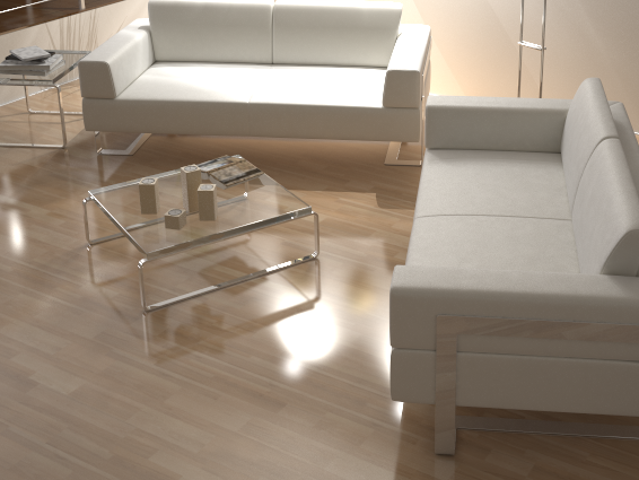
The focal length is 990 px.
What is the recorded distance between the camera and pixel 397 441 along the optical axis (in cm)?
327

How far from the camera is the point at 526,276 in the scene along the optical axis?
2993 millimetres

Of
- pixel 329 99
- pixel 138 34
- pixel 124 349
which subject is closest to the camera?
pixel 124 349

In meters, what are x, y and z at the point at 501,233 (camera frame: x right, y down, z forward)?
(0.67, -0.02, 3.63)

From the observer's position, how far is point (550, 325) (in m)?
2.92

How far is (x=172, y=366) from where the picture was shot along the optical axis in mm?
3692

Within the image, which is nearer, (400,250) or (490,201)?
(490,201)

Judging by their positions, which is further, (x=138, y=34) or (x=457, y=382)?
(x=138, y=34)

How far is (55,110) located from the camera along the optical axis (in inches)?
242

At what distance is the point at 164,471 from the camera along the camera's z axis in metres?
3.20

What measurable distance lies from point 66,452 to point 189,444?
380 mm

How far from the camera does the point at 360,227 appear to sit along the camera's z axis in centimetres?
460

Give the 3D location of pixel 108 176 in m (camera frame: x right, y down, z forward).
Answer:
(-1.08, -0.33, 5.21)

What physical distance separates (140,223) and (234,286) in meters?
0.46

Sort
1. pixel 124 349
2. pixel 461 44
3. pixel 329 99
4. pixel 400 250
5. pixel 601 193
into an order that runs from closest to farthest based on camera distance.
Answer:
pixel 601 193 < pixel 124 349 < pixel 400 250 < pixel 329 99 < pixel 461 44

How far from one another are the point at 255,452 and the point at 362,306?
0.91 m

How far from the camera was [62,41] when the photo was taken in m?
6.50

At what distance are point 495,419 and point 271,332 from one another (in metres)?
0.95

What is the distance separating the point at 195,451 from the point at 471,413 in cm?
90

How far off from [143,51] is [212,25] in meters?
0.41

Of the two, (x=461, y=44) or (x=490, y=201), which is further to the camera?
(x=461, y=44)

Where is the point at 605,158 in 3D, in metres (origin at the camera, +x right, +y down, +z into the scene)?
(1.00, -0.28, 3.40)

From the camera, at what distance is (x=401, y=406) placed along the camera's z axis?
3427 millimetres
